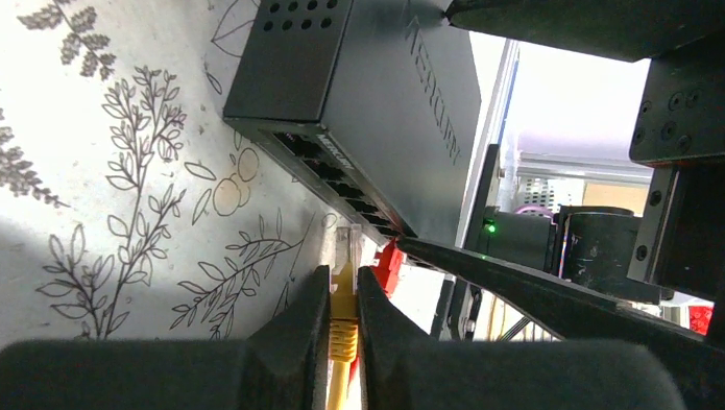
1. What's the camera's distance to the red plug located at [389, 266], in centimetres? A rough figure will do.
17cm.
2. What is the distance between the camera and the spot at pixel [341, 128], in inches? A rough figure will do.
4in.
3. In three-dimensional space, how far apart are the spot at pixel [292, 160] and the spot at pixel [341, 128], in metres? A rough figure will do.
0.02m.
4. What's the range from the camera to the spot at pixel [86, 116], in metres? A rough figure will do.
0.07m.
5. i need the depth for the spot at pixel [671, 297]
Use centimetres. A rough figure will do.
34cm.
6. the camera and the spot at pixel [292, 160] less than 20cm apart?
Yes.
